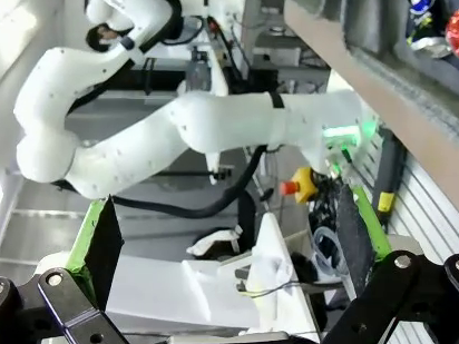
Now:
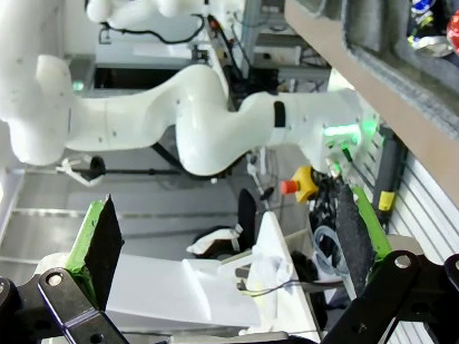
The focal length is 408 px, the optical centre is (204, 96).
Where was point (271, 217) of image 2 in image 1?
[270, 218]
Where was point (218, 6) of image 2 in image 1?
[218, 7]
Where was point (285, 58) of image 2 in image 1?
[285, 59]
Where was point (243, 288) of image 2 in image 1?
[243, 289]
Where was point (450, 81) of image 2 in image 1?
[449, 82]
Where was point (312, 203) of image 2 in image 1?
[312, 204]
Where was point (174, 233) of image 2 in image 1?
[173, 234]
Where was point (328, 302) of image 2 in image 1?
[327, 303]
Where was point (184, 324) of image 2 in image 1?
[183, 325]
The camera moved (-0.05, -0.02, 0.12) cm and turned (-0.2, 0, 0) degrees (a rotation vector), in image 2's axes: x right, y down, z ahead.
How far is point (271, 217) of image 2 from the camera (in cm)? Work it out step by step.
In image 1: (270, 218)
Lens distortion: too large to triangulate
Depth by eye ≈ 111.8 cm
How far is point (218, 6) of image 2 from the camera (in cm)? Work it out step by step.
In image 1: (218, 7)
Lens distortion: small
With the camera's turn undone = (218, 7) rotated by (0.2, 0, 0) degrees = (218, 6)
Parallax in x = 218 − 218 = 0 px, too small to triangulate
Depth by eye ≈ 190.5 cm
